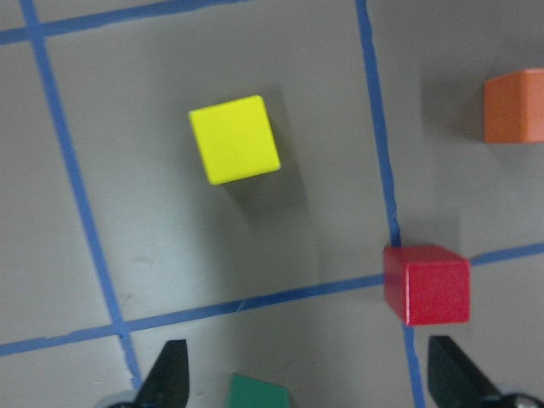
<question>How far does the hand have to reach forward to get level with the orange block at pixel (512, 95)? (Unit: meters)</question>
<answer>~0.132 m</answer>
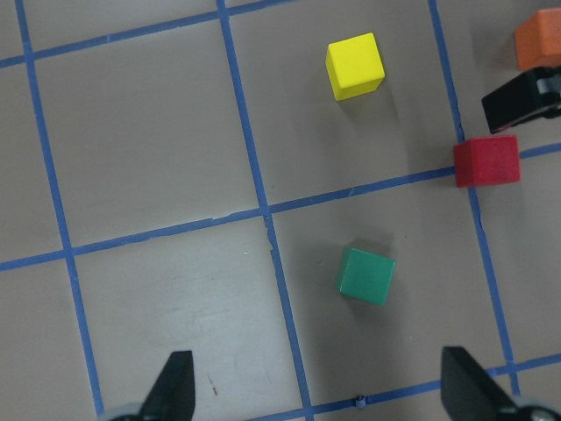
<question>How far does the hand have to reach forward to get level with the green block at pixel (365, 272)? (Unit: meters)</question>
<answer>~0.260 m</answer>
